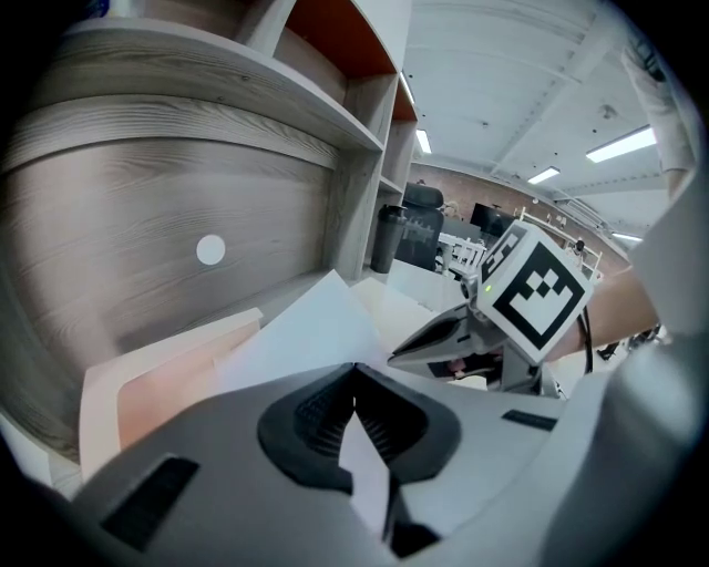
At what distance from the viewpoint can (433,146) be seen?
336.7 centimetres

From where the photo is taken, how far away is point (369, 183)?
0.358 m

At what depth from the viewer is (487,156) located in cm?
272.5

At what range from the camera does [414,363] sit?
143 mm

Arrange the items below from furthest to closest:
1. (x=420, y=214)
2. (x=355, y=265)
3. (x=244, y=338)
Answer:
1. (x=420, y=214)
2. (x=355, y=265)
3. (x=244, y=338)

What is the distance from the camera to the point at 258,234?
289mm

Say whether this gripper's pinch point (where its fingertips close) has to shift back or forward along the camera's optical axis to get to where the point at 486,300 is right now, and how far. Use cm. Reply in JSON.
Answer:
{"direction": "back", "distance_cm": 2.2}

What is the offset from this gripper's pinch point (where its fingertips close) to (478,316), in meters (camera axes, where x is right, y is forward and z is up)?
(0.088, 0.002, 0.027)

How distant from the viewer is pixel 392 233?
49.3cm

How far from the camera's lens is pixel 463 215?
4084mm

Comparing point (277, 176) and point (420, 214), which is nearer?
point (277, 176)

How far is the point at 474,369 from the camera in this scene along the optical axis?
112 millimetres

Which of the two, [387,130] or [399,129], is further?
[399,129]

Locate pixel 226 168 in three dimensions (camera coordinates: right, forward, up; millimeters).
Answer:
(-194, 186, 172)

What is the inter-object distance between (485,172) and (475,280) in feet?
18.371

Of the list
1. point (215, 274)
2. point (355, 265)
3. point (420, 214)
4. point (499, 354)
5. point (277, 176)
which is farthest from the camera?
point (420, 214)

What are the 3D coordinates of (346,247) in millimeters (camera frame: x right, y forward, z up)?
(-24, 445, 95)

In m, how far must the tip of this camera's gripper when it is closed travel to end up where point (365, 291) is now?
0.271

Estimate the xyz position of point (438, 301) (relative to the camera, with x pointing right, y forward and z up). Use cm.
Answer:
(22.5, 42.4, -5.2)

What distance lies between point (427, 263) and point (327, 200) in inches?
38.61

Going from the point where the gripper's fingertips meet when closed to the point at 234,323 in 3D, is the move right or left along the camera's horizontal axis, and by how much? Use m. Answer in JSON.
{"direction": "left", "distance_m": 0.156}

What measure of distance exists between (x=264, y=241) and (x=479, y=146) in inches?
182.06

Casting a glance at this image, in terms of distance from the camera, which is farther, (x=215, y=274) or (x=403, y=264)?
(x=403, y=264)

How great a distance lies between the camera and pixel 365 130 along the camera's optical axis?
0.766ft

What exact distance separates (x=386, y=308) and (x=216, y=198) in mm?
359

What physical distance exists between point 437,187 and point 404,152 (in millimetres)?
4914

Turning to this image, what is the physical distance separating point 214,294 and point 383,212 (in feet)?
1.551
